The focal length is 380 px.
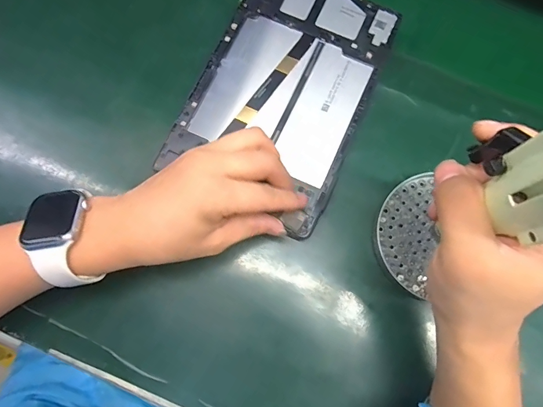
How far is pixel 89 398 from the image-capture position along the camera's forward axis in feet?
1.396

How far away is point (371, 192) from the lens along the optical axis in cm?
35.6

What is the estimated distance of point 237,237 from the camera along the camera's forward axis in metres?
0.294

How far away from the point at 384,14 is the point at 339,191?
0.179 meters

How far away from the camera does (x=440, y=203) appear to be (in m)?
0.196

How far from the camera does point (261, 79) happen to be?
1.153 ft

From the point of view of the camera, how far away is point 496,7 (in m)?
0.519

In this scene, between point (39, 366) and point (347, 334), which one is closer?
point (347, 334)

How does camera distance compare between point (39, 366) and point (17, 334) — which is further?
point (39, 366)

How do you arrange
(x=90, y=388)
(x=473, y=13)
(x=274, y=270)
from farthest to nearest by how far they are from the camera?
(x=473, y=13) > (x=90, y=388) > (x=274, y=270)

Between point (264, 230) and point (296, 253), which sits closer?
point (264, 230)

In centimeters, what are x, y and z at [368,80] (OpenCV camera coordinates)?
(9.1, -11.5, 34.8)

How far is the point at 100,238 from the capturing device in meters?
0.263

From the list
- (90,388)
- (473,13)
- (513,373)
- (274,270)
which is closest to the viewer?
(513,373)

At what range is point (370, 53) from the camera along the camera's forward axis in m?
0.352

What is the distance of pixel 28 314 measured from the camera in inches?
12.95

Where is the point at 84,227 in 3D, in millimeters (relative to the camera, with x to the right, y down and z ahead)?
(-131, 17, 266)

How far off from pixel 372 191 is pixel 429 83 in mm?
130

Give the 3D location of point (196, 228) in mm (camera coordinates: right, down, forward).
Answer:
(-51, 18, 260)

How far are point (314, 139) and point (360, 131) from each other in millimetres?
60

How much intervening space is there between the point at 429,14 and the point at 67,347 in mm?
626

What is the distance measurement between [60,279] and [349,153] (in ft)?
0.871

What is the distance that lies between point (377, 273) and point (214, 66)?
0.244m
